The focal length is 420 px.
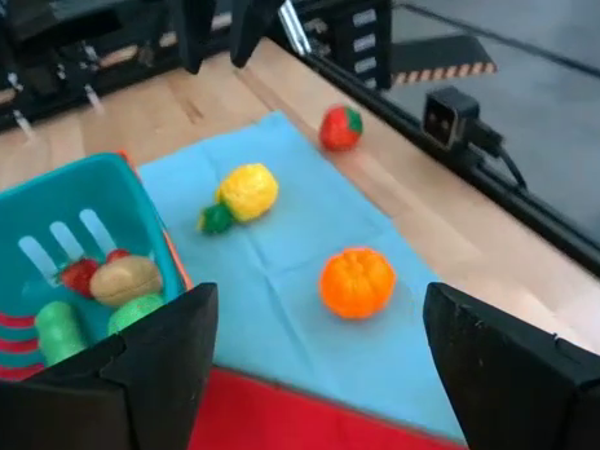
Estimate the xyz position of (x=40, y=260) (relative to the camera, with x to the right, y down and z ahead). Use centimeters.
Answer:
(-23.0, 3.1, 36.1)

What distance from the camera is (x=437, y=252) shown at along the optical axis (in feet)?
1.11

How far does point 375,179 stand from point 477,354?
0.34 meters

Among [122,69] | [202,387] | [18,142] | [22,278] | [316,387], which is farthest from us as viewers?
[122,69]

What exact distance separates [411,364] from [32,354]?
0.28 meters

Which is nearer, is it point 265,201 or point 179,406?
point 179,406

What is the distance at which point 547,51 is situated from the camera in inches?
87.95

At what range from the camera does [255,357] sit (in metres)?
0.29

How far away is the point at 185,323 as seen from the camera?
0.08 m

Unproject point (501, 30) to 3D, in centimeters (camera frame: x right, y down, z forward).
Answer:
(120.9, -117.3, 256.8)

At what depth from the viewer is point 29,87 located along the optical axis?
609 millimetres

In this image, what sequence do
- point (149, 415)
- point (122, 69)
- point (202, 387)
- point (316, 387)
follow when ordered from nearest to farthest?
point (149, 415) → point (202, 387) → point (316, 387) → point (122, 69)

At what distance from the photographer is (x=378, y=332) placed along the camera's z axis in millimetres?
290

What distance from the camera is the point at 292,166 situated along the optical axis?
44.5 centimetres

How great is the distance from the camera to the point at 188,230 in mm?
397

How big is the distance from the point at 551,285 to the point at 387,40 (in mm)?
646

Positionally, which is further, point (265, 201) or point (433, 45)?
point (433, 45)

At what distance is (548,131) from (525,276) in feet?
5.79

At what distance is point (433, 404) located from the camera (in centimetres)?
25.0

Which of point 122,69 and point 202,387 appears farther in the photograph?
point 122,69

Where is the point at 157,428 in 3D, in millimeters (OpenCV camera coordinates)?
(-23, 33, 67)

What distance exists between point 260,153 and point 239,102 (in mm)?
140

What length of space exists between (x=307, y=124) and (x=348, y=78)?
119mm
